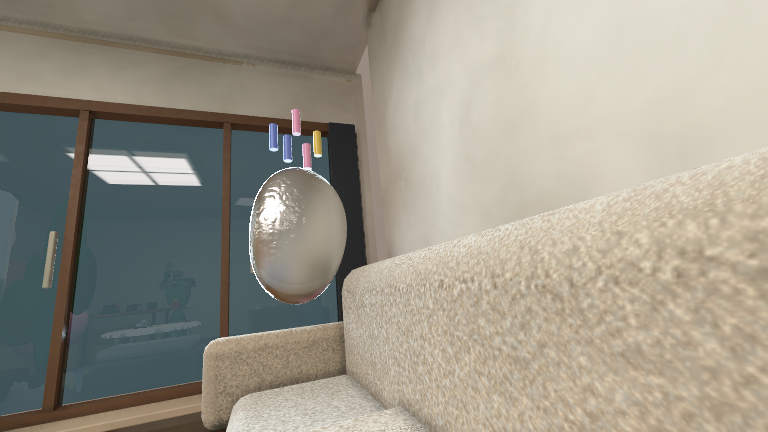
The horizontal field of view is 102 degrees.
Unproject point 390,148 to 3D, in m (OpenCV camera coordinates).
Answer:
(0.042, -0.439, 2.019)

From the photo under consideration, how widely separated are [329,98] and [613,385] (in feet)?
9.885

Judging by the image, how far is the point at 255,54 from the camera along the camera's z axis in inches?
106.18

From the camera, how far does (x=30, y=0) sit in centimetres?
205.5

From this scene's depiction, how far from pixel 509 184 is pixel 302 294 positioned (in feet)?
3.316

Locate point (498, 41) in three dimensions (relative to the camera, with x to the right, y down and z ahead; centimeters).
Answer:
(40.0, -60.9, 108.3)

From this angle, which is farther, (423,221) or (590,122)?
(423,221)

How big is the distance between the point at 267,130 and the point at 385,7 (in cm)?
135.4

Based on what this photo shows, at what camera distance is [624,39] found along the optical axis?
0.706 meters

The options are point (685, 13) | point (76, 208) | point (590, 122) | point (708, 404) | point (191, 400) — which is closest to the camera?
point (708, 404)

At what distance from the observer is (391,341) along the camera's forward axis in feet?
2.507

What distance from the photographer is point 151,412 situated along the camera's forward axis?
176.1cm

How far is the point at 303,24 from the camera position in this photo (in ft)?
8.004

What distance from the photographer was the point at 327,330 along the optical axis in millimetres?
1243

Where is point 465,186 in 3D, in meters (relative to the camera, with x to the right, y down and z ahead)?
(0.334, -0.121, 1.270)

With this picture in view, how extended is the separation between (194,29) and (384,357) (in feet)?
9.222

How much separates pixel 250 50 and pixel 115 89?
1.037 meters

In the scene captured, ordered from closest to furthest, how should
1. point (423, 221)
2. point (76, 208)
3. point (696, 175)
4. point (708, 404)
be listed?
point (708, 404) → point (696, 175) → point (423, 221) → point (76, 208)

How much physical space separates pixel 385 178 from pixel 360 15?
4.425 ft

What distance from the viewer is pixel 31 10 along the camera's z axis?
2122mm

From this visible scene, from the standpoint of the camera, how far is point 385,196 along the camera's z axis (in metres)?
2.112

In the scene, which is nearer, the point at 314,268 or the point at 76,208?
the point at 314,268

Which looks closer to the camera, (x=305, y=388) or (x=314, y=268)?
(x=305, y=388)
